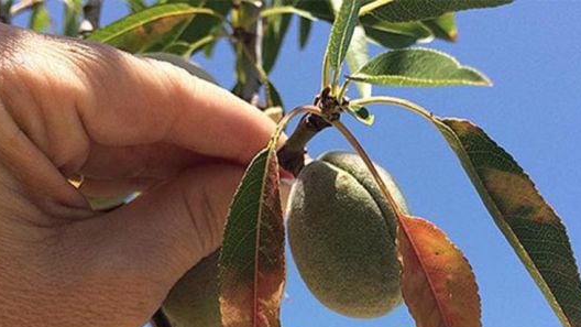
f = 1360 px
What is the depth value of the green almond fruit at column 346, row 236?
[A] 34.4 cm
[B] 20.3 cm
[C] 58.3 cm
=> [A]
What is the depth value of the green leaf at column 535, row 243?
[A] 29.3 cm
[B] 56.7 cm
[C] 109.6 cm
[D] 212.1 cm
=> [A]
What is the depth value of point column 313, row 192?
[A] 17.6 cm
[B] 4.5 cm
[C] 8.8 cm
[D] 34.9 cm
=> [D]
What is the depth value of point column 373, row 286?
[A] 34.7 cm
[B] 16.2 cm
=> [A]
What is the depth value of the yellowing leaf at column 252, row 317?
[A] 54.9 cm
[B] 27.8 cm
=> [B]
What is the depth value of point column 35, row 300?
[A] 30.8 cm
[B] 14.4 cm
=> [A]
